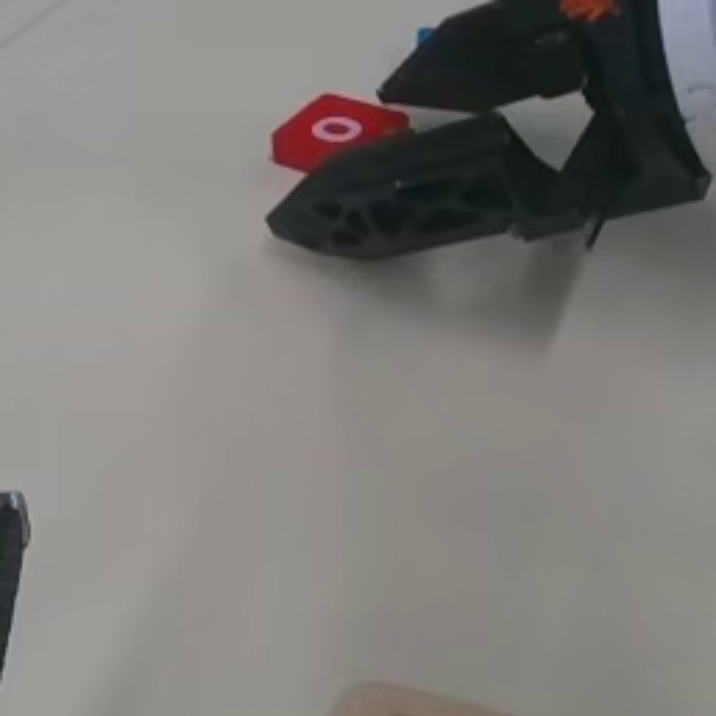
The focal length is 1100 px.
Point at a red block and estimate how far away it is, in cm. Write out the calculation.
Location: (332, 123)
Edge pixels: (273, 151), (381, 106)
Span in pixels = √((381 − 273)² + (151 − 106)²) = 117 px
True span ≈ 3.6 cm
Distance = focal length × true span ÷ span in pixels = 1100 × 3.6 ÷ 117 = 33.8 cm
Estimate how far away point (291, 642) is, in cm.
22.4
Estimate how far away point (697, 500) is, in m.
0.252
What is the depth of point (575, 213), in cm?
26.9
